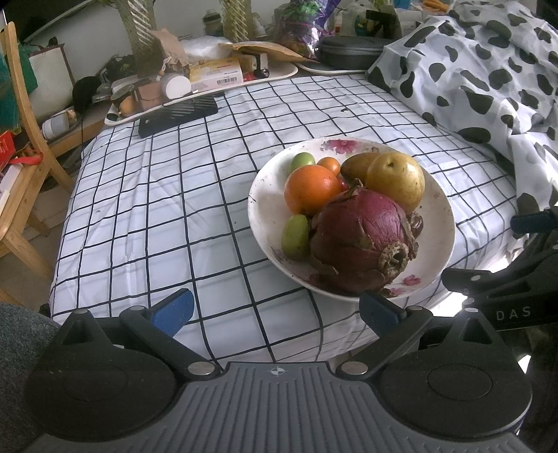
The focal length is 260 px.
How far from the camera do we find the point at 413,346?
0.071 metres

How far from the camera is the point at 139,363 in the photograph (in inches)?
2.23

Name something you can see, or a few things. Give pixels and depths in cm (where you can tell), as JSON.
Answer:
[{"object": "wooden chair", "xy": [21, 167]}, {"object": "white flowered plate", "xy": [443, 216], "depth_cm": 22.0}, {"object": "yellow pear", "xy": [398, 178], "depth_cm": 18.2}, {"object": "red dragon fruit", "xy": [359, 244], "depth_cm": 15.5}, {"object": "cow-print cloth", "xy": [488, 77]}]

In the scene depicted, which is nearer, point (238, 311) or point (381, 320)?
point (381, 320)

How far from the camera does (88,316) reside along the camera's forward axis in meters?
0.076

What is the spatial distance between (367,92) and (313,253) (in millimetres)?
414

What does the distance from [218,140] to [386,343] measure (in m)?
0.348

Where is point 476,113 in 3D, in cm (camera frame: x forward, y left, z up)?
(30.6, -33.6, 19.9)

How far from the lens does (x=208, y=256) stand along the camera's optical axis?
238 mm

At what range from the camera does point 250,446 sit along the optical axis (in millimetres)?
37

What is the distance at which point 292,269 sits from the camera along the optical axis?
0.203 m

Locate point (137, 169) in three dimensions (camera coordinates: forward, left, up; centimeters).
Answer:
(33.1, 20.2, 9.1)

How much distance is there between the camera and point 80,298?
0.691 ft

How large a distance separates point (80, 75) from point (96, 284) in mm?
1047

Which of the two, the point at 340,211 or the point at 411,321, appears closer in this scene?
the point at 411,321

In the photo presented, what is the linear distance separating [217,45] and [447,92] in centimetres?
50.0

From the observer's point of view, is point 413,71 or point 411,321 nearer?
point 411,321

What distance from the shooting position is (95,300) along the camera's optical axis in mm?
211
